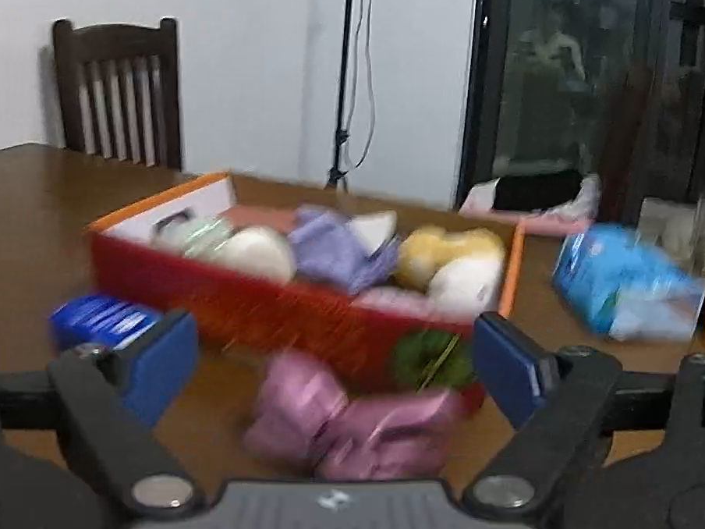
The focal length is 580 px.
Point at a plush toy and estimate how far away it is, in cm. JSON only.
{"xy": [427, 250], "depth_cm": 50.9}
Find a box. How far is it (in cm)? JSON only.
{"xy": [237, 310], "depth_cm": 39.3}
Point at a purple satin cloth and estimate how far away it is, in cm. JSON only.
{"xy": [306, 422], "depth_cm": 28.9}
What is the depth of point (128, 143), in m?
1.189
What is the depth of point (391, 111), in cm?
199.7
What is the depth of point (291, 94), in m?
2.027
